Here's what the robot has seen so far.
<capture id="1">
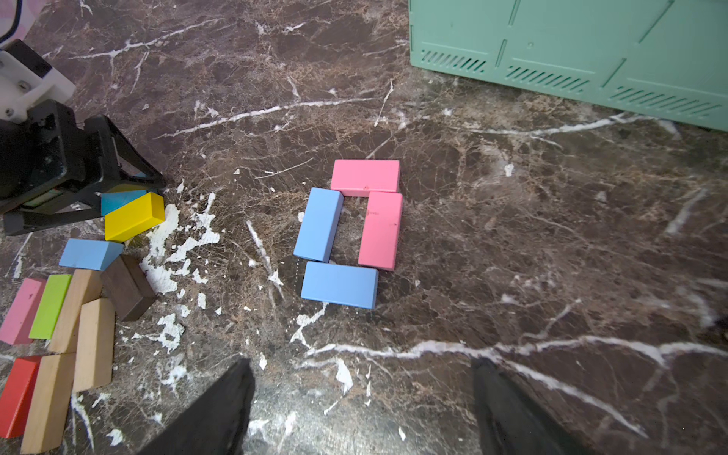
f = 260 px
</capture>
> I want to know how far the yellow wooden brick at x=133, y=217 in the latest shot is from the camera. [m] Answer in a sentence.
It's about 0.272 m away.
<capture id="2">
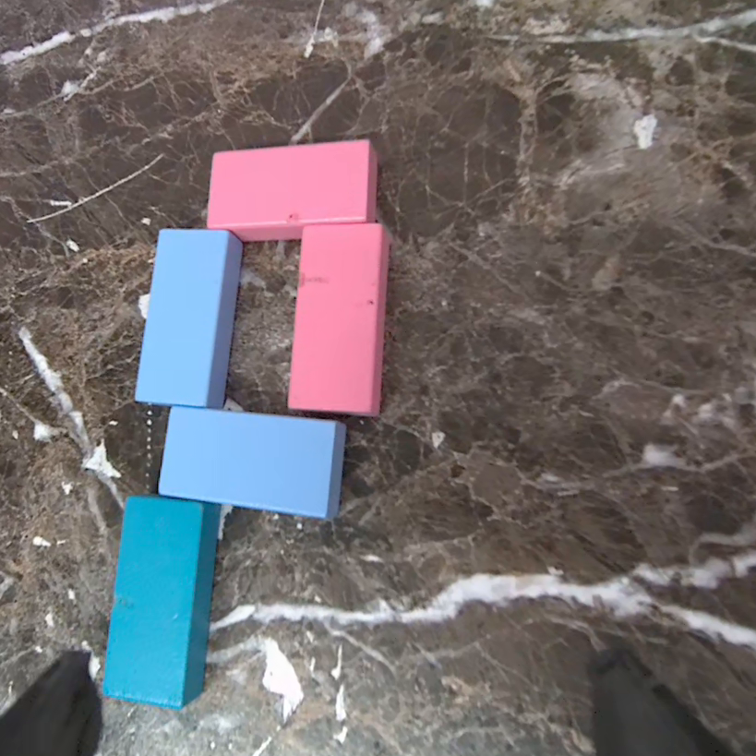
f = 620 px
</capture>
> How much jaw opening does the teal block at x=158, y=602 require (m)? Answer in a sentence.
It measures about 0.033 m.
